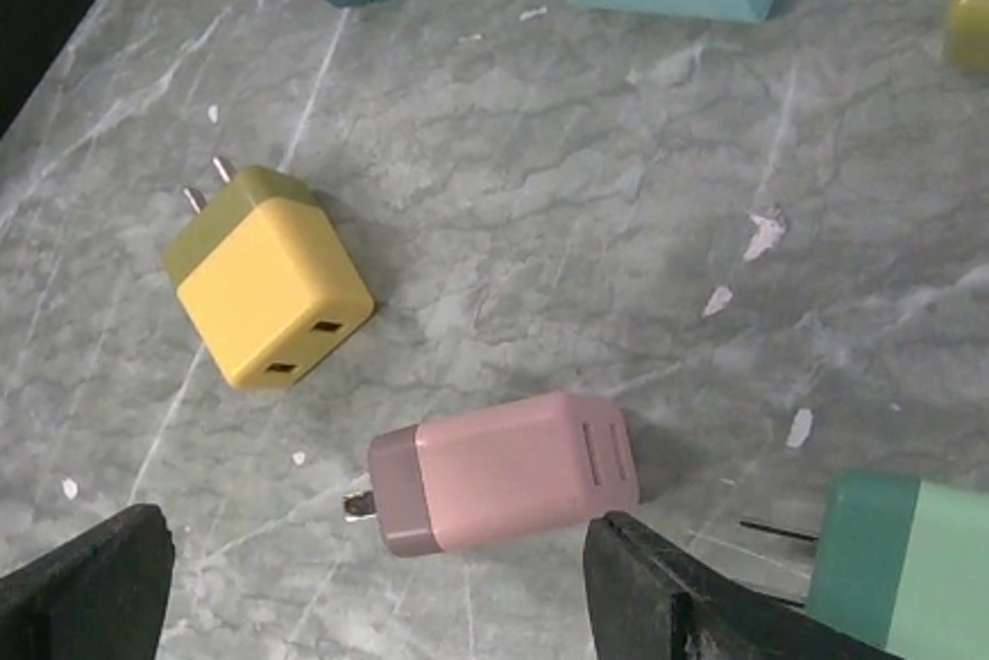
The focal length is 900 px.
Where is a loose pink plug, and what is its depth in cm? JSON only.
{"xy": [504, 475], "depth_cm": 17.0}
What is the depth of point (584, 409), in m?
0.176
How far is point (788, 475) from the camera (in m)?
0.183
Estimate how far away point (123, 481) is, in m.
0.284
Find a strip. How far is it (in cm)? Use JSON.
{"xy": [10, 17], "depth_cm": 28.6}
